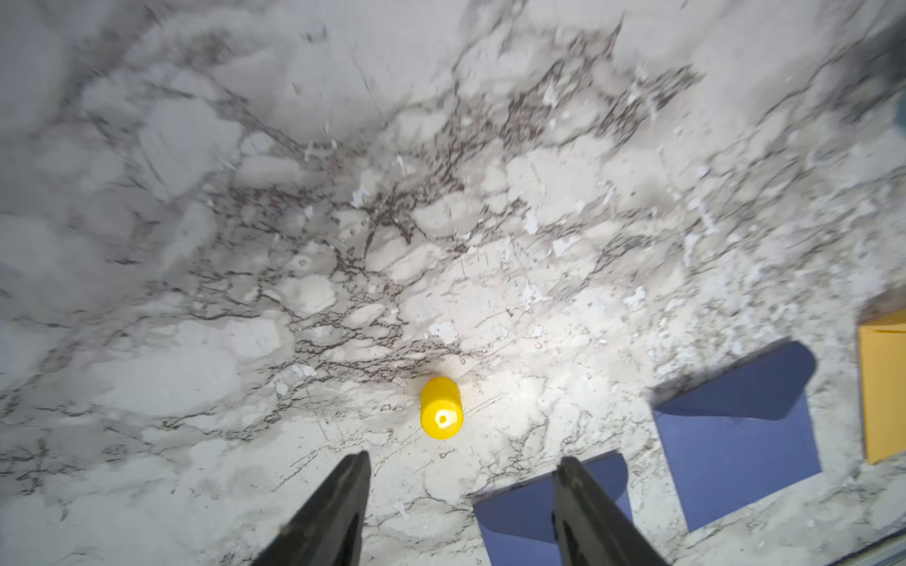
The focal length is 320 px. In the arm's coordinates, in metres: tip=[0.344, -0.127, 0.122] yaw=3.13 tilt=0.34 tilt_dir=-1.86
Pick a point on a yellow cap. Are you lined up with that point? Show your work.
Yellow cap: pixel (441, 403)
Going straight down, the gripper lands at: (440, 349)
Error right in the image ≈ -0.001 m
Error up in the image ≈ -0.021 m
Image right, in the arm's axes = (cos(yaw), sin(yaw)) = (cos(3.13), sin(3.13)) = (-1.000, 0.012)
Image up, in the arm's axes = (-sin(yaw), cos(yaw)) = (-0.012, -1.000)
Move = error right × image right + error up × image up = -0.001 × (-1.000, 0.012) + (-0.021) × (-0.012, -1.000) = (0.001, 0.021) m
Target = tip + move = (0.344, -0.127) + (0.001, 0.021) = (0.345, -0.106) m
Distance to move = √(0.001² + 0.021²) = 0.021 m
Lined up (within 0.02 m)? 0.021 ≥ 0.02, so no
